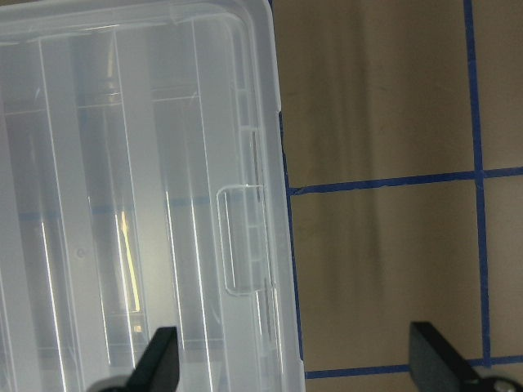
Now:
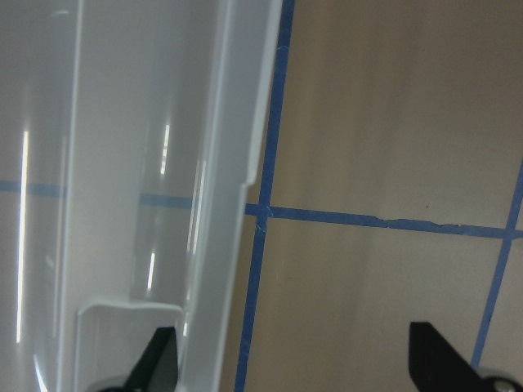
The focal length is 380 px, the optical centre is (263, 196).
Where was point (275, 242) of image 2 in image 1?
[492, 196]
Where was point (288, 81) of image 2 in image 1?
[480, 82]
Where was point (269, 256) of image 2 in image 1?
[489, 207]
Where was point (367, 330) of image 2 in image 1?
out of view
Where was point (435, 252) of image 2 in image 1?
out of view
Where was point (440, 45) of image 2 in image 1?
out of view
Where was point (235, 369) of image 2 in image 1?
[479, 300]
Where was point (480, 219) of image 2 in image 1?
out of view
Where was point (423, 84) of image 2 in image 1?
out of view
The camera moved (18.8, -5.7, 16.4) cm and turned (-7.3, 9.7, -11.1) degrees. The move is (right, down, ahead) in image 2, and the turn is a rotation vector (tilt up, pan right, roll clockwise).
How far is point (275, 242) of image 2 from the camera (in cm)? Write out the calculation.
Match in image 1: (492, 196)
Lens distortion: small
Corrected for the turn = (492, 196) rotated by (7.3, -9.7, 11.1) degrees = (413, 184)
Disparity in x = 413 − 275 = 138 px
Pixels from centre = 413 − 263 = 150 px
Depth = (focal length × move right − pixels from centre × move ahead) ÷ disparity = (380 × 18.8 − 150 × 16.4) ÷ 138 = (7144 − 2460) ÷ 138 = 4684 ÷ 138 = 33.9 cm
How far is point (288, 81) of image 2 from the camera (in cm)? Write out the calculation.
Match in image 1: (480, 82)
Lens distortion: small
Corrected for the turn = (480, 82) rotated by (7.3, -9.7, 11.1) degrees = (429, 76)
Disparity in x = 429 − 288 = 141 px
Pixels from centre = 429 − 263 = 166 px
Depth = (focal length × move right − pixels from centre × move ahead) ÷ disparity = (380 × 18.8 − 166 × 16.4) ÷ 141 = (7144 − 2722.4) ÷ 141 = 4421.6 ÷ 141 = 31.4 cm
